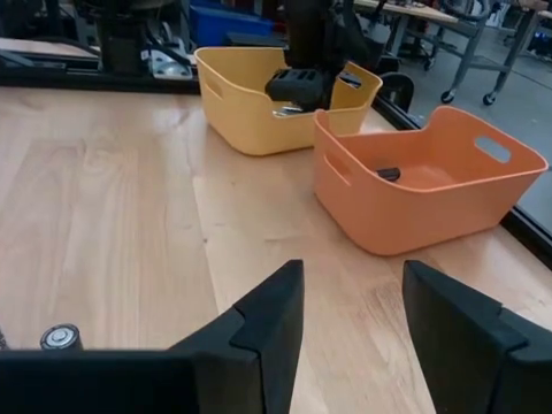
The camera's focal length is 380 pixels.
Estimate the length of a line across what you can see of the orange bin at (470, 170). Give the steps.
Real size ≈ 19.6 cm
Edge pixels: (314, 185), (538, 175)
Size in the image = √((538 − 314)² + (185 − 175)²) = 224 px
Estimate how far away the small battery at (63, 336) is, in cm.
15.8
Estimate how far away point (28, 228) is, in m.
0.27
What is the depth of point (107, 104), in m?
0.45
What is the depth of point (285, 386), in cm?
8.1
